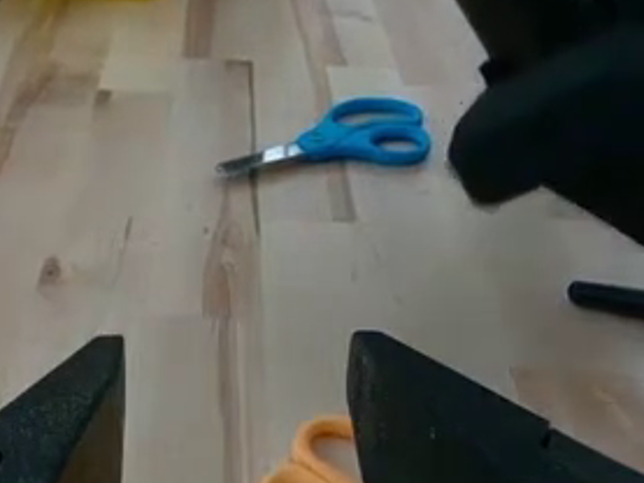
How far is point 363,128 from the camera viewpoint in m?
0.396

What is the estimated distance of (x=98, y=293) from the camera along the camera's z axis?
28.6 centimetres

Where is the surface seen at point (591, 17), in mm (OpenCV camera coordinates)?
(83, -72, 259)

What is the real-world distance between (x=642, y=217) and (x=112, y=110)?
255 mm

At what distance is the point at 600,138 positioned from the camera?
219 mm

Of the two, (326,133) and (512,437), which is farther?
(326,133)

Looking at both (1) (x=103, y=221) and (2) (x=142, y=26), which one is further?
(2) (x=142, y=26)

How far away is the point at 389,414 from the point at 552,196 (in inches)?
12.14

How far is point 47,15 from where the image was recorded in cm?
47.8

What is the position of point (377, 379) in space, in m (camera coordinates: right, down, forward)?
(0.006, 0.017, 0.097)

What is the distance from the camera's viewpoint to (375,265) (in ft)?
1.063

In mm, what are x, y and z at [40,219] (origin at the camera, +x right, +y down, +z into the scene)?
(-124, -10, 316)

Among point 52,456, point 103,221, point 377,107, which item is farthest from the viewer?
point 377,107

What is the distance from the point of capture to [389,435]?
9.4cm

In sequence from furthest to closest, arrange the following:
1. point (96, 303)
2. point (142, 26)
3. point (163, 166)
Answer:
1. point (142, 26)
2. point (163, 166)
3. point (96, 303)

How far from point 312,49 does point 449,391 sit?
0.415 m

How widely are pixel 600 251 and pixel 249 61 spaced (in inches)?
8.82

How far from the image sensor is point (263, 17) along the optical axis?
51.1cm

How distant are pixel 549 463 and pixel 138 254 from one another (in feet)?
0.836

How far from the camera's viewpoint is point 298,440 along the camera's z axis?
9.62 inches

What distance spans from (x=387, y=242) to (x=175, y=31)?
23.2 centimetres

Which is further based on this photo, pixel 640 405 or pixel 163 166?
pixel 163 166

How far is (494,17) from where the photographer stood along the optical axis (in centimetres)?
27.1
